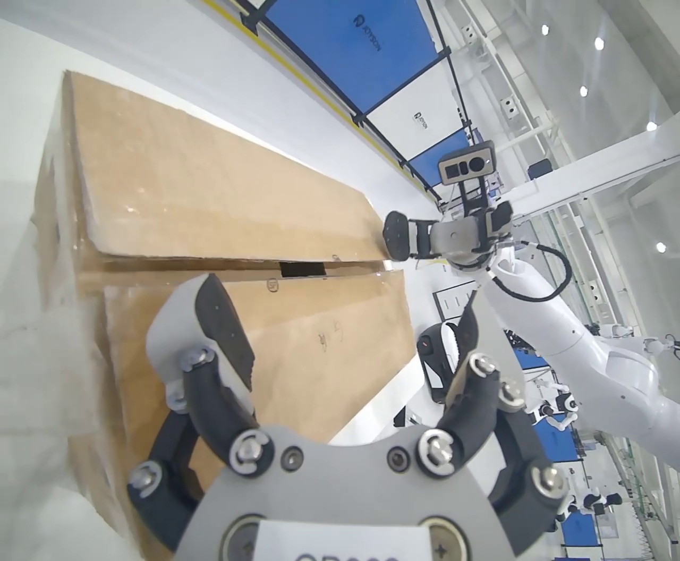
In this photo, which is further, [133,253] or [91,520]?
[91,520]

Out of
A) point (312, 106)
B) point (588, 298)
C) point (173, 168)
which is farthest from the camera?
point (588, 298)

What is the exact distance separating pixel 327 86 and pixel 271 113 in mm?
1039

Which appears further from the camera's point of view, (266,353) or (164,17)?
(164,17)

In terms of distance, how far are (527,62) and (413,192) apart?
401.6 cm

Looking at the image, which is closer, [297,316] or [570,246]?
[297,316]

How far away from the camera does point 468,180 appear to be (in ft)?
1.07

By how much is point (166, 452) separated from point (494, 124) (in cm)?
679.8

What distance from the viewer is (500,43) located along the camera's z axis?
4668 mm

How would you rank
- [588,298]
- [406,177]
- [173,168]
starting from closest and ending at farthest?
1. [173,168]
2. [406,177]
3. [588,298]

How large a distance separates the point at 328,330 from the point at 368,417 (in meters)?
0.36

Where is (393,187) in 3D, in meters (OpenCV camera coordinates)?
(0.602, -1.164, 3.162)

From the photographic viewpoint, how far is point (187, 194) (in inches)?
5.41

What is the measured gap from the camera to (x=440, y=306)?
3.16m

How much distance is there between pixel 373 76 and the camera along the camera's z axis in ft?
7.55

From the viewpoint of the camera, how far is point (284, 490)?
53 mm

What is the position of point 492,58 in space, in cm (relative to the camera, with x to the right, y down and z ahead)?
(282.0, -431.2, 457.7)

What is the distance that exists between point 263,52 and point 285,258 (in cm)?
229.2

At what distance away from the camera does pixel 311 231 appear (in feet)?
0.71

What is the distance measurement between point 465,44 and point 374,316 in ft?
21.73

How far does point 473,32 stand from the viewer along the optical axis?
4.41 meters

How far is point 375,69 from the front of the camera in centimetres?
223.1

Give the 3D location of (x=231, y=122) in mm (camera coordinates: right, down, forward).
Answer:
(-608, -844, 1314)
